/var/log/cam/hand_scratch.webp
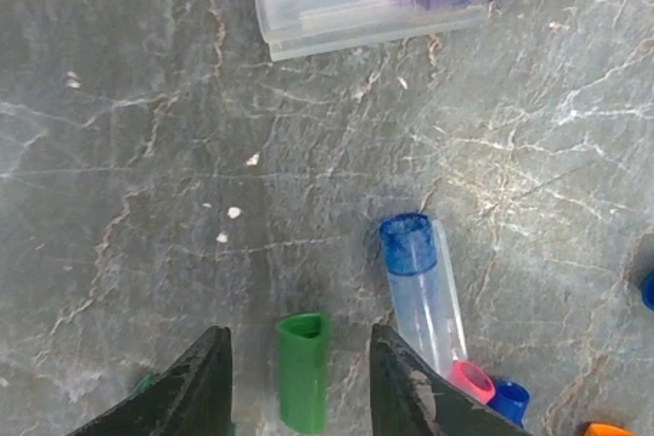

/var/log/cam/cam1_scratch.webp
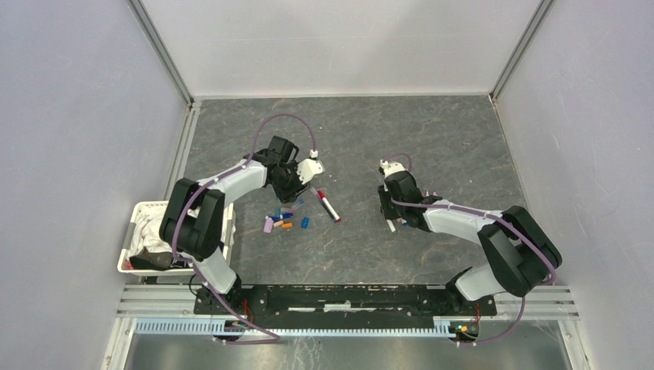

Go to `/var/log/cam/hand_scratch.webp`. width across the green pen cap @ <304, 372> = 13 millimeters.
